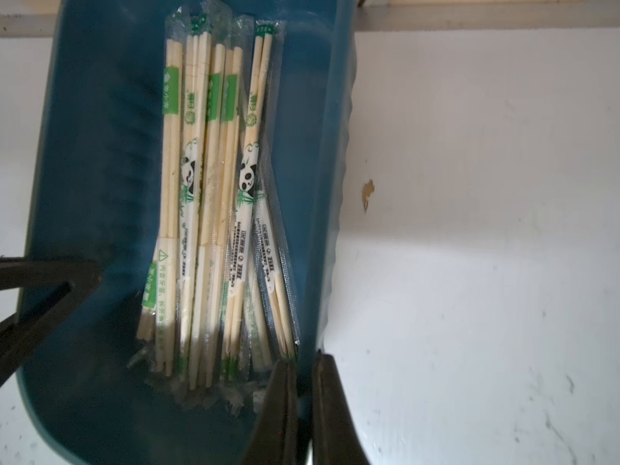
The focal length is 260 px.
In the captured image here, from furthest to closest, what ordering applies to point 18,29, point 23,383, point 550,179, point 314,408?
point 18,29 > point 550,179 > point 23,383 > point 314,408

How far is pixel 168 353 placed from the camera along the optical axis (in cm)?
15.8

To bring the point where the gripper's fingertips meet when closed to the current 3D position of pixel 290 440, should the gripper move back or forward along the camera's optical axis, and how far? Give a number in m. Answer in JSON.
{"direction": "back", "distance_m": 0.027}

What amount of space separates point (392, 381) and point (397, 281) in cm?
5.6

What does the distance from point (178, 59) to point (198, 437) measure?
0.204m

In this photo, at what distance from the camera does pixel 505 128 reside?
168mm

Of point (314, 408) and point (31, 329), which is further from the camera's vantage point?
point (31, 329)

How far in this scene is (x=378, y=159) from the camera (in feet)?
0.573

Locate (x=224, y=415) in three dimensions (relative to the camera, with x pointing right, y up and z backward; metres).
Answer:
(-0.049, -0.097, -0.147)

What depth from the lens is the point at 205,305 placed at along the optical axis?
15.6 cm

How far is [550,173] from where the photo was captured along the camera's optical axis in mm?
163

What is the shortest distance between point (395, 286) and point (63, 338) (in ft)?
0.648

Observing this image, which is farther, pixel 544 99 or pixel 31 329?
pixel 544 99

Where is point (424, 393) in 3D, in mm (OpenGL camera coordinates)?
(68, -90, -161)

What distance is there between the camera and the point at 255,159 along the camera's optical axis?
0.519 feet

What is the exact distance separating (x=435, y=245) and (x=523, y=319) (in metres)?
0.062

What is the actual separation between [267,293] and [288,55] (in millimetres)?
138

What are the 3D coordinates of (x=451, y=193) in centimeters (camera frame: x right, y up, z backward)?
(8.9, 2.3, -16.8)

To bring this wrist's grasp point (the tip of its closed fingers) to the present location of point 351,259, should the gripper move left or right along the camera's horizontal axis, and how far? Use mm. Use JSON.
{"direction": "right", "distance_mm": 31}

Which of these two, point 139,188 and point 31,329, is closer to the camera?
point 31,329

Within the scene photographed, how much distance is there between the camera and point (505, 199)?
164 mm

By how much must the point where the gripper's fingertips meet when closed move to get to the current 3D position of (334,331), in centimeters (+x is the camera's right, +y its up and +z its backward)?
(1.9, -1.0, -7.4)

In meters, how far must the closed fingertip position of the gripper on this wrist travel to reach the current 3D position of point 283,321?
0.057

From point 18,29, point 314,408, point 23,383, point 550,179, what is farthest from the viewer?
point 18,29

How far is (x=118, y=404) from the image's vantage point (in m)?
0.145

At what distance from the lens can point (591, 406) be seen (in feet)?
0.497

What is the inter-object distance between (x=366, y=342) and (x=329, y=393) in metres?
0.096
